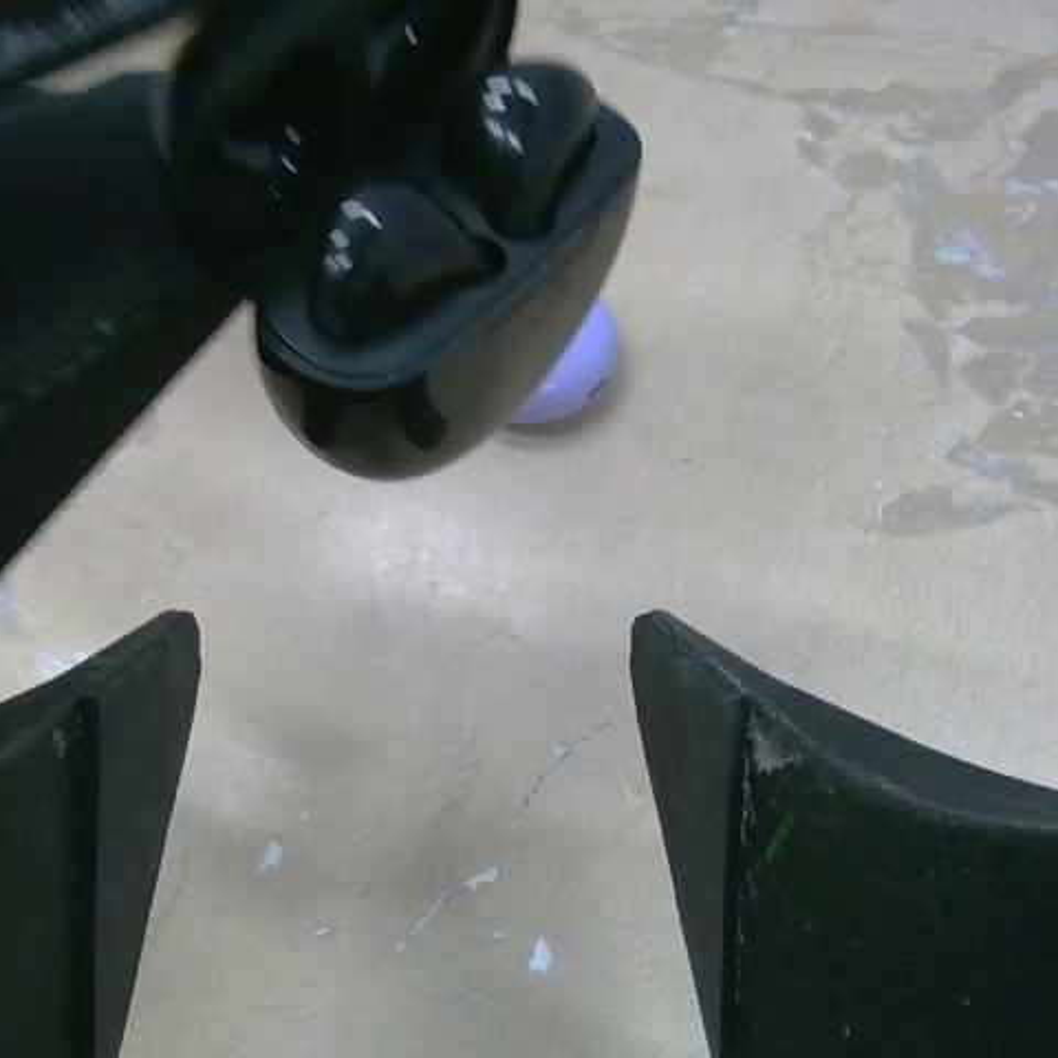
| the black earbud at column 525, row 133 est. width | 1.2 centimetres |
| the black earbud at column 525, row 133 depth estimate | 8.3 centimetres |
